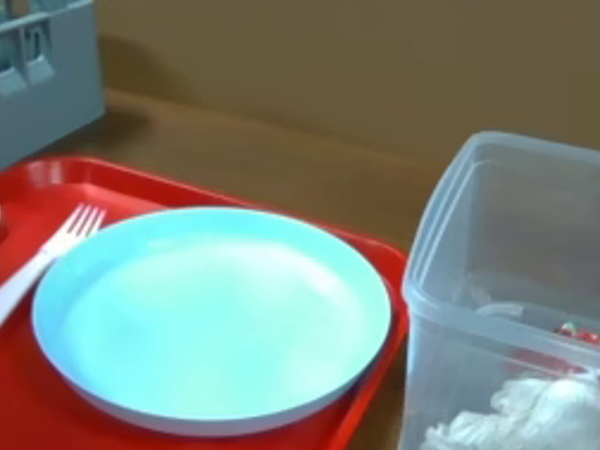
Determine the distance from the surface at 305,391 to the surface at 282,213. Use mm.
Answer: Looks like 189mm.
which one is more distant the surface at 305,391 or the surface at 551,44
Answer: Probably the surface at 551,44.
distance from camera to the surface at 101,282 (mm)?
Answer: About 443mm from the camera.
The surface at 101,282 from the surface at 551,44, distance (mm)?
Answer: That's roughly 359mm.
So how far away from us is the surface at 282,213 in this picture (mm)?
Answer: Roughly 540mm from the viewpoint.
